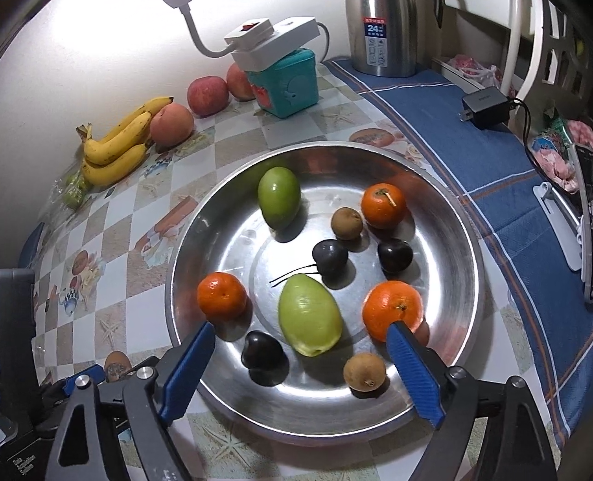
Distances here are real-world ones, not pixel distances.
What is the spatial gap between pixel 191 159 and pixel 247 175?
135 millimetres

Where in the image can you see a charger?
(485, 105)

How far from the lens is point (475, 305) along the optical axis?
0.382ft

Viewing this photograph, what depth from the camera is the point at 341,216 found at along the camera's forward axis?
0.585 ft

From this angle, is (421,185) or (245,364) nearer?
(245,364)

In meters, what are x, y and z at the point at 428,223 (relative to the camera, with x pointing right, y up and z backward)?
(0.106, 0.015, -0.173)

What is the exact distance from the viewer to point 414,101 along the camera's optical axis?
0.924 ft

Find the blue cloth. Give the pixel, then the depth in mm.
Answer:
(496, 176), 195 mm

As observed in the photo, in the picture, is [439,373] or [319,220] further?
[319,220]

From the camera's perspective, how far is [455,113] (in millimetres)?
260

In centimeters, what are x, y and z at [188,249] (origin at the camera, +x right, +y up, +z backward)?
(-9.0, -0.7, -18.7)

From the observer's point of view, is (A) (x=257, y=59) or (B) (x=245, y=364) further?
(A) (x=257, y=59)

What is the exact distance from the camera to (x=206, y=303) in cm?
15.8

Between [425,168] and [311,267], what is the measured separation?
0.155 meters

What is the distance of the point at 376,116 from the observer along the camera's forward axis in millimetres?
268

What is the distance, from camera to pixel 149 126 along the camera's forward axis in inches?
12.60

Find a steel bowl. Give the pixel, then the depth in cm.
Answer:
(453,232), 15.2 cm

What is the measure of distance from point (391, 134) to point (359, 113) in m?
0.060

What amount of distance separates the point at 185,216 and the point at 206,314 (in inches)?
5.05

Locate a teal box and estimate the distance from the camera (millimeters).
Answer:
(286, 84), 256 millimeters

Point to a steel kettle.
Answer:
(383,28)

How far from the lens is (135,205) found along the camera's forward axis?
0.278m
